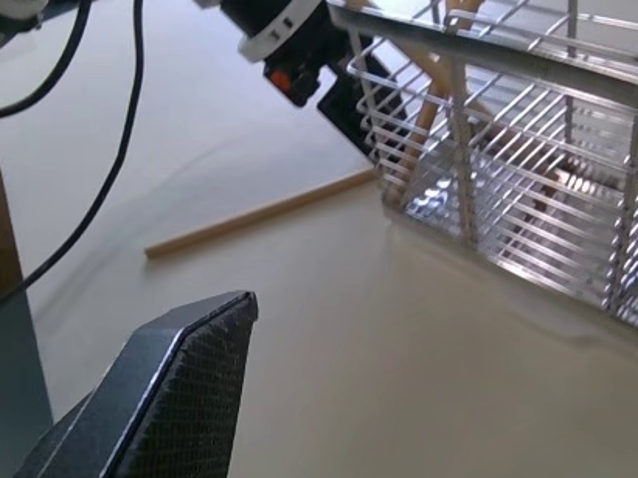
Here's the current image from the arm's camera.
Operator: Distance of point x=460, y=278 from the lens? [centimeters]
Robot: Approximately 32.0 centimeters.
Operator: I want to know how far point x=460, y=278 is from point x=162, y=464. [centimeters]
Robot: That's roughly 27.0 centimeters.
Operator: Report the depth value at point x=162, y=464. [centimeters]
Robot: Roughly 6.6 centimeters.
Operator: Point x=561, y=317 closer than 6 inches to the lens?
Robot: no
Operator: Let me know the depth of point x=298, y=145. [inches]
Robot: Point x=298, y=145 sits about 17.2 inches away.
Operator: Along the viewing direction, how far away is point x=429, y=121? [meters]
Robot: 0.293 meters, roughly.
